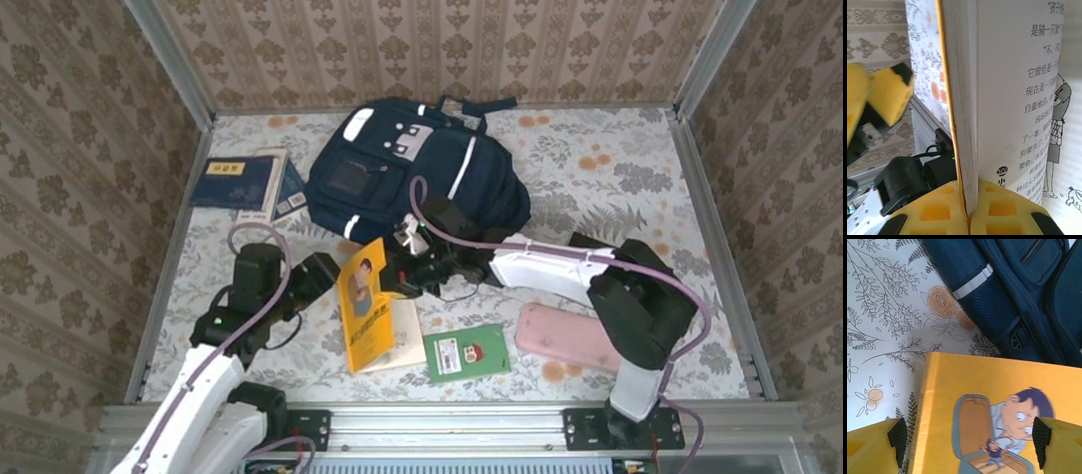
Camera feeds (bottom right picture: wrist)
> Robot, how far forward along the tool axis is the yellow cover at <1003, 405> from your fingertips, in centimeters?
About 5.4 cm
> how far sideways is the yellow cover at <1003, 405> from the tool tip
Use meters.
0.029 m right
